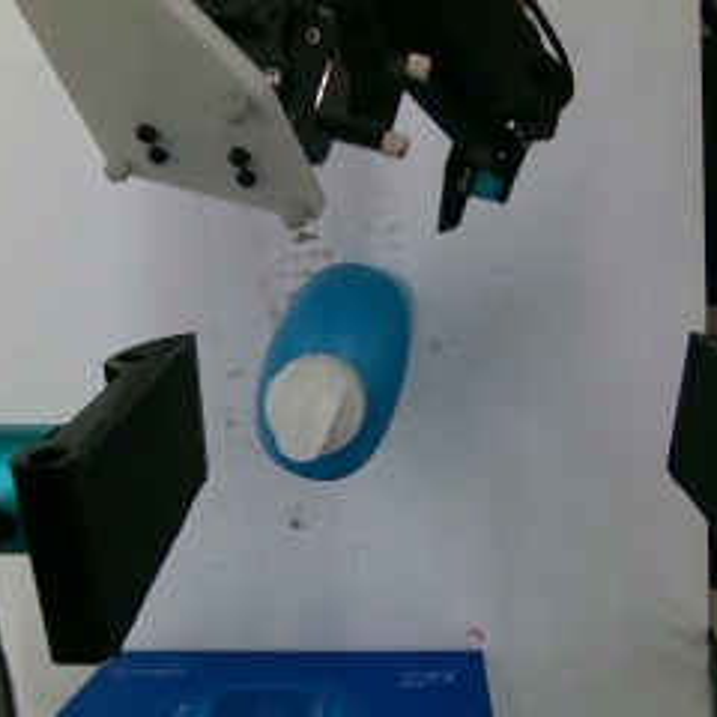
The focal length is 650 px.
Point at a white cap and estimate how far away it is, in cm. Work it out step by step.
Position in the image: (315, 401)
Edges: (315, 357), (315, 458)
Apparent size = 458 - 357 = 101 px
Real size ≈ 3.3 cm
Distance = focal length × real size / apparent size = 650 × 3.3 / 101 = 21.2 cm
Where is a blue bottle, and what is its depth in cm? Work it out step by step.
Position in the image: (336, 362)
Edges: (270, 349), (398, 392)
Apparent size = √((398 - 270)² + (392 - 349)²) = 135 px
Real size ≈ 4.8 cm
Distance = focal length × real size / apparent size = 650 × 4.8 / 135 = 23.1 cm
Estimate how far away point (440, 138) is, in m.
0.388
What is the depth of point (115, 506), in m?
0.076
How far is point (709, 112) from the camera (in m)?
0.433
